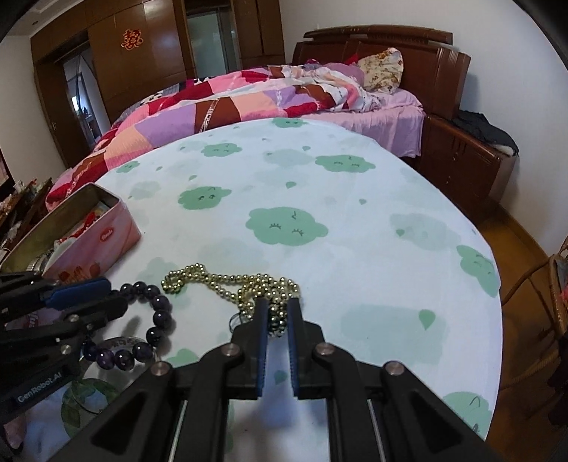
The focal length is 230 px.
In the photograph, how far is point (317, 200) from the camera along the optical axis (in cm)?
21.5

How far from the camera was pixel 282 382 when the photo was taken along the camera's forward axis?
105mm

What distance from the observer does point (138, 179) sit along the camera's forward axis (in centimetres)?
30.3

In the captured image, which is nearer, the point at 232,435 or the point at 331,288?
the point at 232,435

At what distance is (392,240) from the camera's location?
0.552ft

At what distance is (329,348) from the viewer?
0.08 metres

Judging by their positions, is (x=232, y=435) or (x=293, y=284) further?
(x=293, y=284)

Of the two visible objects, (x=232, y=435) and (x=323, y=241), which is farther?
(x=323, y=241)

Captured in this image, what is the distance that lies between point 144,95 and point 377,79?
2.83 m

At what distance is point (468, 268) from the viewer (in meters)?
0.13

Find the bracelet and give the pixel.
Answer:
[158, 314]

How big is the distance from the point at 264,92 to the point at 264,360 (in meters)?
1.08

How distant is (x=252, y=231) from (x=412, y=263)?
0.434 ft

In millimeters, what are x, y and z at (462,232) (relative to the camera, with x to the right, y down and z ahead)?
(164, -2, 163)

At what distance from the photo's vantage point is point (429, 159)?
1111 mm

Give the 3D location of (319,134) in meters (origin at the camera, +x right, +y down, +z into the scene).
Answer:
(0.055, -0.148, 0.326)

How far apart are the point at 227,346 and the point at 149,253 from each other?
6.11 inches

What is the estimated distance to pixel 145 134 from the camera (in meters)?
0.70
